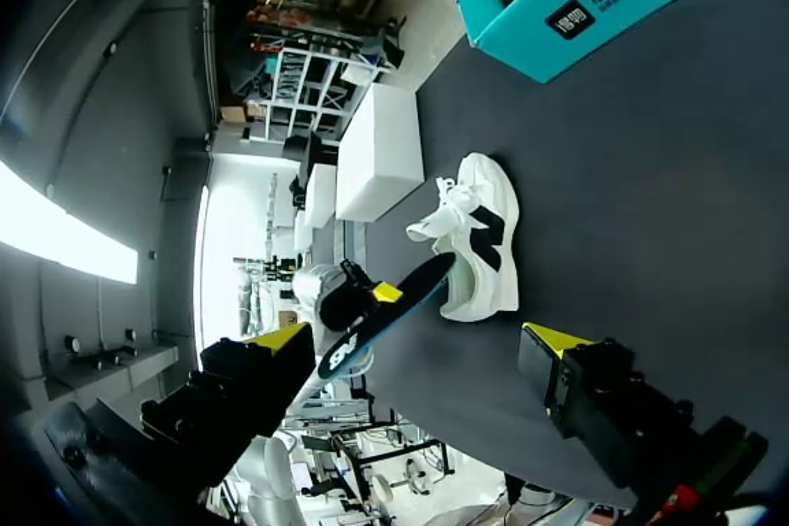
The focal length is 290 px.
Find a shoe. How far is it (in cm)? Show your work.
Pixel: (474, 221)
Endpoints: (410, 237), (511, 237)
Size in the image = 511 - 410 = 101 px
True size ≈ 16.3 cm
Depth = focal length × true size / size in the image = 290 × 16.3 / 101 = 46.8 cm
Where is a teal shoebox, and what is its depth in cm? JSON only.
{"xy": [556, 33], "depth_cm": 29.4}
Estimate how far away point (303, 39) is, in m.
2.652
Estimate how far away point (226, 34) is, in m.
2.423
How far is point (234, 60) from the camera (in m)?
2.545
